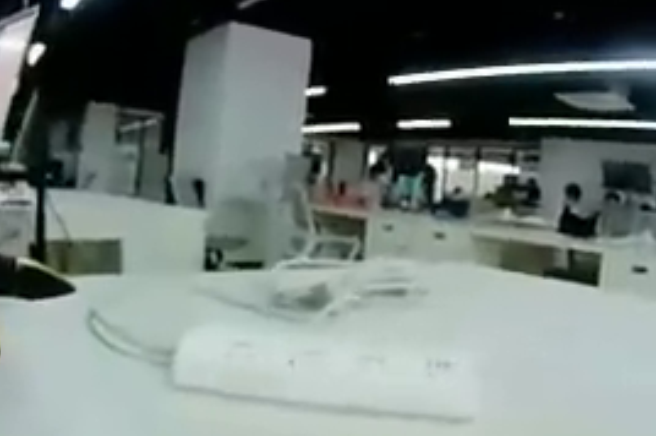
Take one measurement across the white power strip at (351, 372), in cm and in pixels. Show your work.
Physical span ≈ 20.2 cm
Edges: (178, 349), (479, 390)
Apparent span = √((479 − 178)² + (390 − 349)²) = 304 px
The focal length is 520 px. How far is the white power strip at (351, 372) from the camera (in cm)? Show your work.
Depth = focal length × physical span ÷ apparent span = 520 × 20.2 ÷ 304 = 34.6 cm
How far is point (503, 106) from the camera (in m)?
5.267
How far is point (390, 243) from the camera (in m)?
3.233
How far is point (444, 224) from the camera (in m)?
2.981
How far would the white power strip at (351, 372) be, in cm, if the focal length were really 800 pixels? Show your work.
Depth = focal length × physical span ÷ apparent span = 800 × 20.2 ÷ 304 = 53.2 cm
